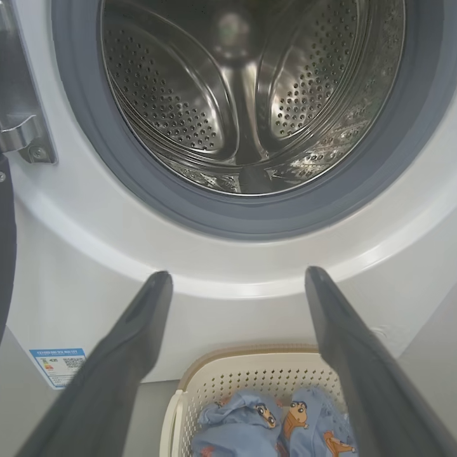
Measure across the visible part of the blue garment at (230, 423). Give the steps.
True size ≈ 10.5 cm
Endpoints: (200, 423), (280, 423)
Size in pixels = 280 - 200 = 80 px
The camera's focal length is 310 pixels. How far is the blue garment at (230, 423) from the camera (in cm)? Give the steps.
Distance from the camera = focal length × true size / size in pixels = 310 × 10.5 / 80 = 40.7 cm
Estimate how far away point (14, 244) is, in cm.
23.0
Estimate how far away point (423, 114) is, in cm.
28.1
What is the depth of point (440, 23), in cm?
23.8
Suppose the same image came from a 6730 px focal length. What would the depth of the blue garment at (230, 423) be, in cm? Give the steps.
Distance from the camera = focal length × true size / size in pixels = 6730 × 10.5 / 80 = 883.3 cm
